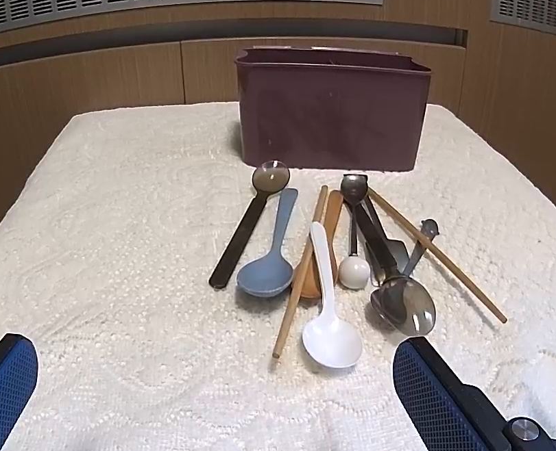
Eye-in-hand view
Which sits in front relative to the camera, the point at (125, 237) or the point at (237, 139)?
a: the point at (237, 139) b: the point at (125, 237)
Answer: b
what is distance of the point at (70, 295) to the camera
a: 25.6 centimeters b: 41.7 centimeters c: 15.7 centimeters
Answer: a
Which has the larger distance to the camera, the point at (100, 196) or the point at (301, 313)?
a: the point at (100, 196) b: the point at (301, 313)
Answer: a
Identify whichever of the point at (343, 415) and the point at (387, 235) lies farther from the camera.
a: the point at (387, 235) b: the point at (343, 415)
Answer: a
